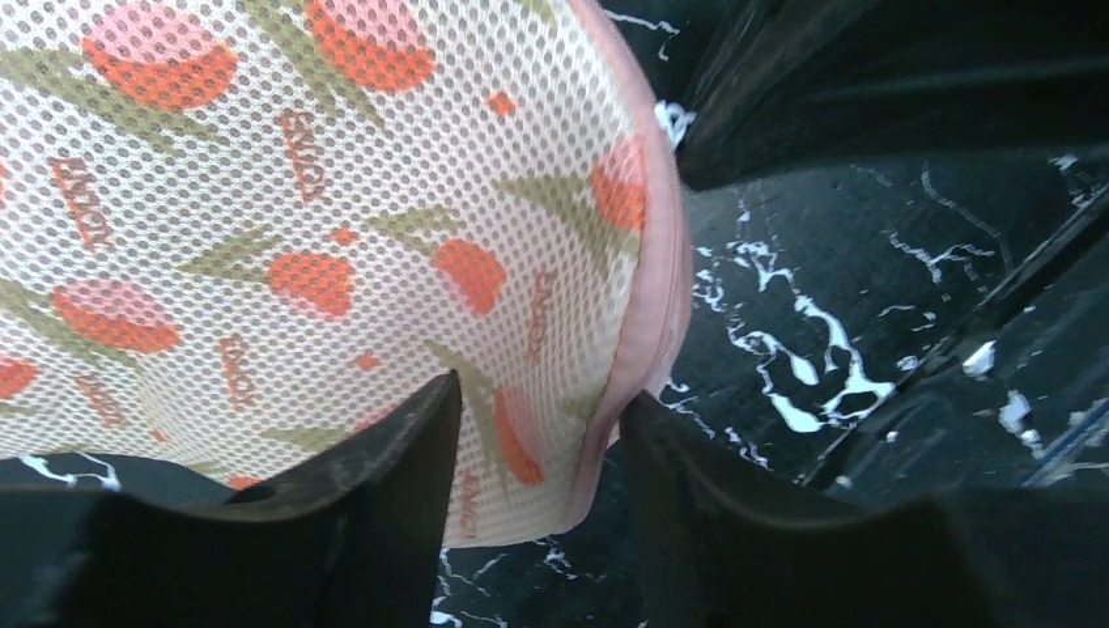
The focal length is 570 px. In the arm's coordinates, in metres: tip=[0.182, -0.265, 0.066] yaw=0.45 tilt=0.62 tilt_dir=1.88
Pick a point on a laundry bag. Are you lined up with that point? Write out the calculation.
Laundry bag: at (340, 196)
Going straight down, the gripper lands at: (536, 390)
Gap right in the picture: about -0.049 m
Gap up in the picture: about 0.049 m
Picture right, in the arm's axes = (cos(yaw), sin(yaw)) = (cos(0.45), sin(0.45)) = (0.900, 0.435)
Picture up, in the arm's axes = (-sin(yaw), cos(yaw)) = (-0.435, 0.900)
Move = gap right * picture right + gap up * picture up = -0.049 * (0.900, 0.435) + 0.049 * (-0.435, 0.900) = (-0.065, 0.023) m
Target = tip + move = (0.182, -0.265) + (-0.065, 0.023) = (0.117, -0.242) m
Length of the move = sqrt((-0.065)^2 + 0.023^2) = 0.069 m
Lined up (within 0.02 m)? 0.069 >= 0.02, so no
